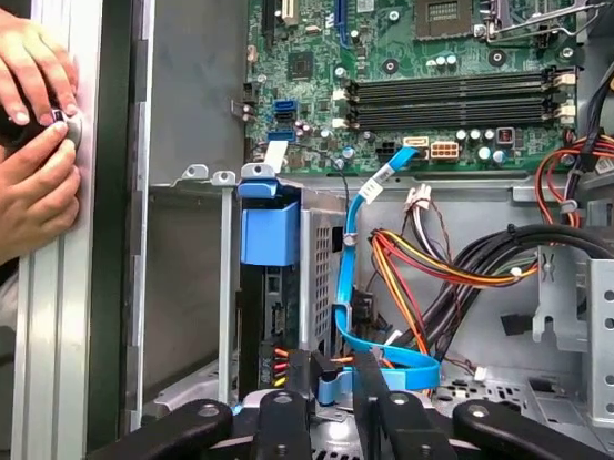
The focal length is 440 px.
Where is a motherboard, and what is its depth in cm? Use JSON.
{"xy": [381, 52], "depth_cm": 33.5}
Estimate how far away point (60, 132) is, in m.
0.41
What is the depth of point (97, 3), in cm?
44.3
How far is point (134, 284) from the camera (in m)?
0.21
